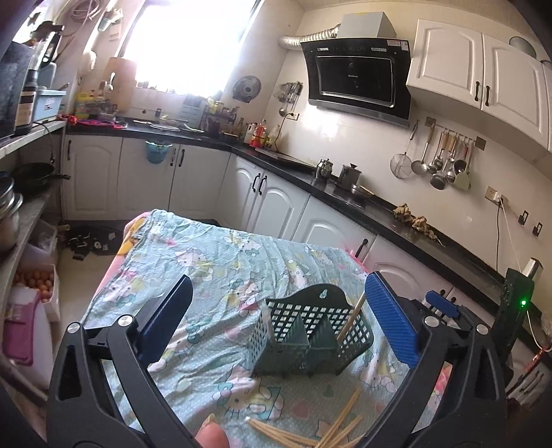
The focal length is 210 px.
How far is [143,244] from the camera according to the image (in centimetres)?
46.1

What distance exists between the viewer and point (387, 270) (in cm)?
75.1

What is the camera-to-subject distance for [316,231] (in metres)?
1.016

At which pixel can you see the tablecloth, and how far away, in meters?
(207,262), 0.500 meters

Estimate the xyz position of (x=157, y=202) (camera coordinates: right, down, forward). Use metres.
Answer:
(-0.845, -0.122, 1.358)

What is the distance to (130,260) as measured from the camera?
1.292ft

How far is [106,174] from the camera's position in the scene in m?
1.015

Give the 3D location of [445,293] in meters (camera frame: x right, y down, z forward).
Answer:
(0.627, 0.271, 0.563)

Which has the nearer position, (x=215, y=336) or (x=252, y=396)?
(x=252, y=396)

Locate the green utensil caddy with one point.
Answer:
(311, 336)

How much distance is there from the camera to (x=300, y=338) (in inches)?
10.71

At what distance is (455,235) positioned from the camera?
0.917 meters

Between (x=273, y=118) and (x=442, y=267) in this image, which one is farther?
(x=273, y=118)

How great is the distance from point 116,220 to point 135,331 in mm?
1558

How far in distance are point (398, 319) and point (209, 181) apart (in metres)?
1.623

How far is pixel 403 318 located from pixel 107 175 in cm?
150.9

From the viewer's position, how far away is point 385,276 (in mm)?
755

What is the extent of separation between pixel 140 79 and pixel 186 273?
1812 millimetres

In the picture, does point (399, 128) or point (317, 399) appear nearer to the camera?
point (317, 399)
